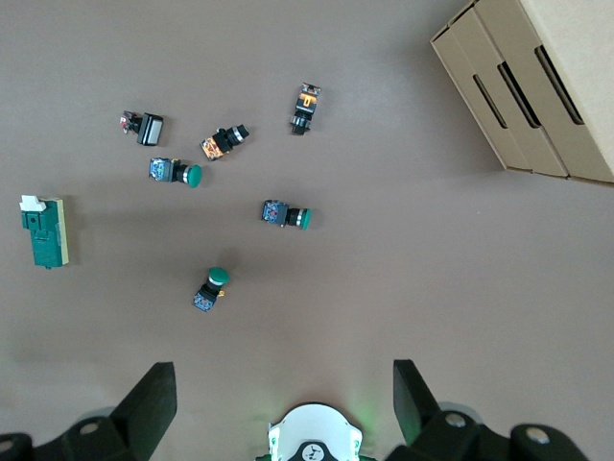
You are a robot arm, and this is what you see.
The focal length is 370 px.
[request] So how far away from us is the switch at (x=43, y=231) in this picture, in mm?
[reply] About 633mm
[request] Based on this photo, what's the distance between the switch at (x=43, y=231) and the point at (x=70, y=244), in mm?
[reply] About 54mm
[request] dist the point at (x=146, y=254) to the point at (x=127, y=235), in mm?
[reply] About 47mm
[request] Please compute the straight-line distance between the point at (x=201, y=214) and the point at (x=80, y=177). (in mm)
[reply] About 223mm
[request] The point at (x=127, y=235) is how far from the camera, in mm?
[reply] About 670mm
[request] What's the range from the camera to the point at (x=201, y=214), in mm?
[reply] About 655mm
[request] How far from the camera would you say the point at (x=80, y=177) is, in mm?
[reply] About 647mm
[request] Determine the distance from the point at (x=484, y=240) to the point at (x=222, y=272). (in mm)
[reply] About 463mm
